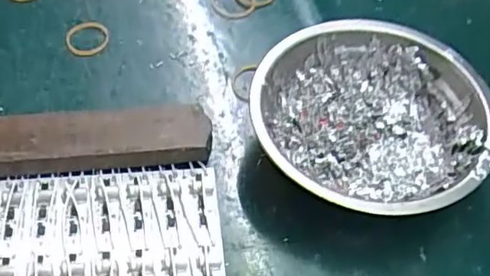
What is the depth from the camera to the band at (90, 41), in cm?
38.2
